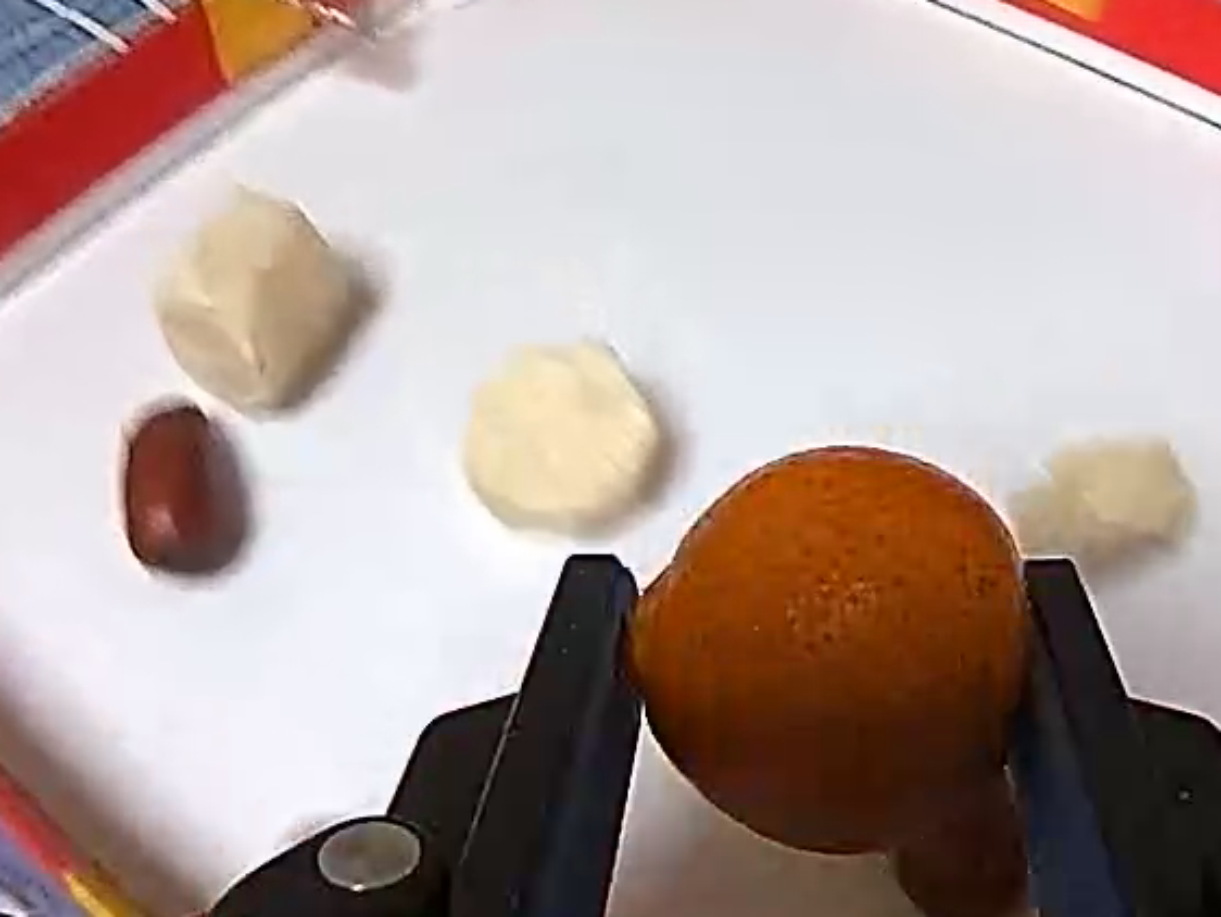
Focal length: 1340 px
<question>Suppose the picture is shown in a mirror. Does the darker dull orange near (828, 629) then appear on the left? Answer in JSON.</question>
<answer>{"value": "yes"}</answer>
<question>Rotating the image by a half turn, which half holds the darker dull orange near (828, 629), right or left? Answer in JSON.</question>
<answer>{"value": "left"}</answer>
